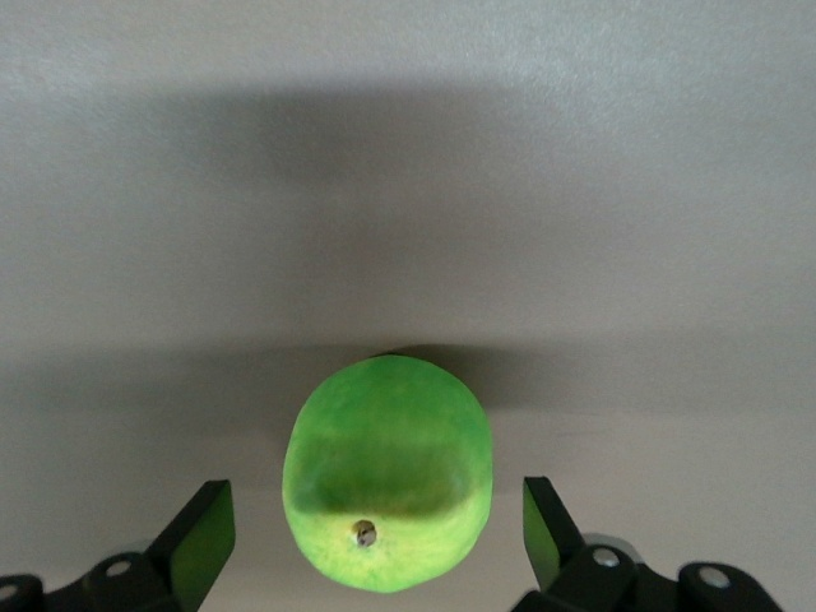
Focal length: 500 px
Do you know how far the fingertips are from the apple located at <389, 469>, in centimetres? 1.4 cm.
